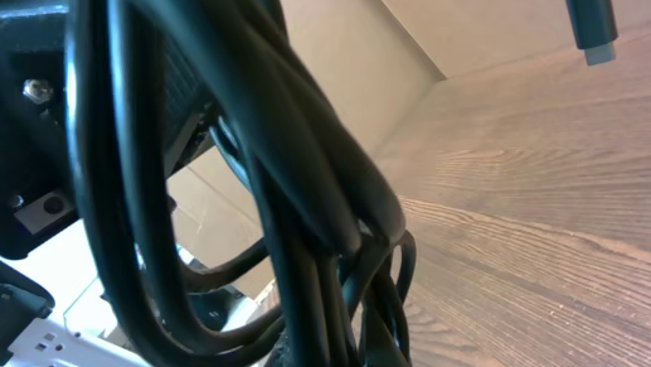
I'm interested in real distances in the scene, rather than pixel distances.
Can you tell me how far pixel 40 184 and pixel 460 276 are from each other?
1.598ft

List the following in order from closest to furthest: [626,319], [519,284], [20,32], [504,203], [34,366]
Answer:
[20,32]
[626,319]
[34,366]
[519,284]
[504,203]

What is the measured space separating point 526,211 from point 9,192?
0.522 metres

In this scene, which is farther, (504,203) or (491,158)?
(491,158)

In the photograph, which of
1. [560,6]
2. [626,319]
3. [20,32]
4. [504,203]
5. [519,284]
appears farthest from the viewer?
[560,6]

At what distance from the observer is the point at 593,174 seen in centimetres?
46.2

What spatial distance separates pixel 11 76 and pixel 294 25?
0.954 metres

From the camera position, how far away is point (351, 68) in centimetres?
104.5

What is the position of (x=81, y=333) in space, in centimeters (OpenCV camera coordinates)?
(-24.3, 15.0, 42.4)

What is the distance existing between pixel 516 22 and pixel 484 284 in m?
0.521

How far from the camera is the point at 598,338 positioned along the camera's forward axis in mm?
339

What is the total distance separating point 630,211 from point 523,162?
0.198 meters

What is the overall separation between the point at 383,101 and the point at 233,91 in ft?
3.458

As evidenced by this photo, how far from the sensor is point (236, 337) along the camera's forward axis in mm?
90

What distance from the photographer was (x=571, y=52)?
679mm

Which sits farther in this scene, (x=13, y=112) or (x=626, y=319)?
(x=626, y=319)

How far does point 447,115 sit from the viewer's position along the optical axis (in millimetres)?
897

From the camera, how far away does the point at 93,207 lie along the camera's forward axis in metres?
0.063

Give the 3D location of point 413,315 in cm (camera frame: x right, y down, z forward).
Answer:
(11.9, 17.8, 54.5)

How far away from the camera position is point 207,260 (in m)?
0.972

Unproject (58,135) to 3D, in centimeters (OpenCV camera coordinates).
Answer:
(-7.6, -1.4, 12.2)

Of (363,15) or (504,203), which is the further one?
(363,15)

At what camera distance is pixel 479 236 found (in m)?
0.551
